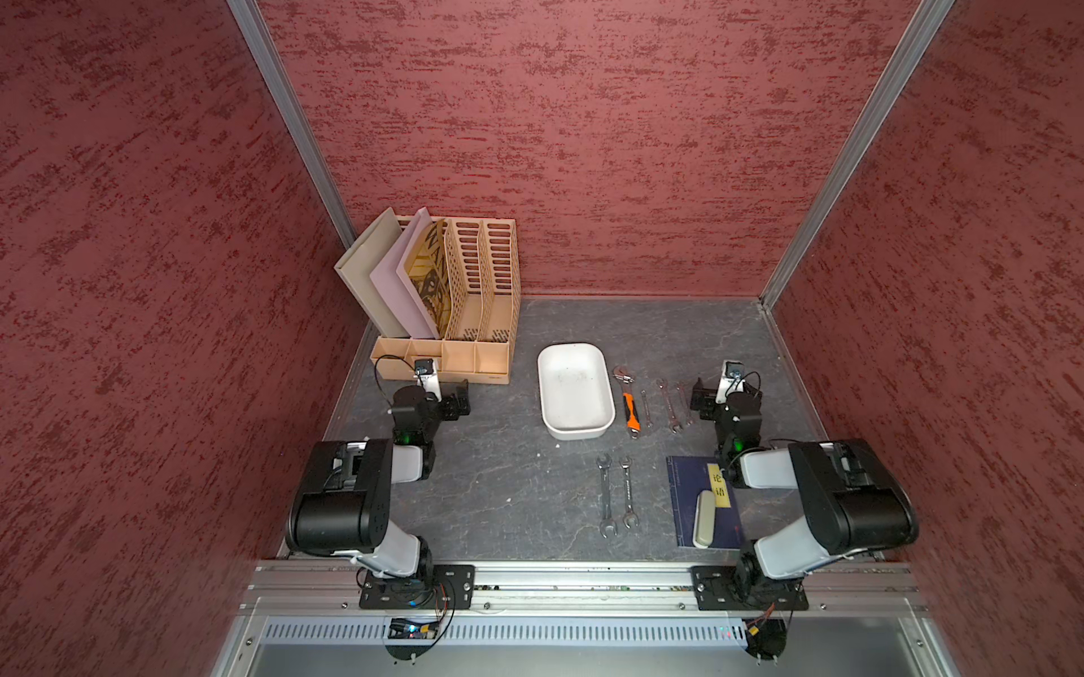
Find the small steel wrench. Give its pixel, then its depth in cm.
(661, 386), 103.8 cm
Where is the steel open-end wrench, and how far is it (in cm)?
(603, 462), 91.3 cm
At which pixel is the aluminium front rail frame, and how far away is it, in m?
(533, 620), 0.740 m
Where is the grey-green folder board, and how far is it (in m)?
(355, 269), 0.890 m
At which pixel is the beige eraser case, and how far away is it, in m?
(704, 535), 0.776 m
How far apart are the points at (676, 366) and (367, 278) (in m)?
0.775
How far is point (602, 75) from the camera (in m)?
0.794
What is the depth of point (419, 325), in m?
0.995
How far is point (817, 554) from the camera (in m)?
0.522
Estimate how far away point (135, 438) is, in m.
0.546
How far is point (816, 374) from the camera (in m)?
1.056
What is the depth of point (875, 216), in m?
0.862
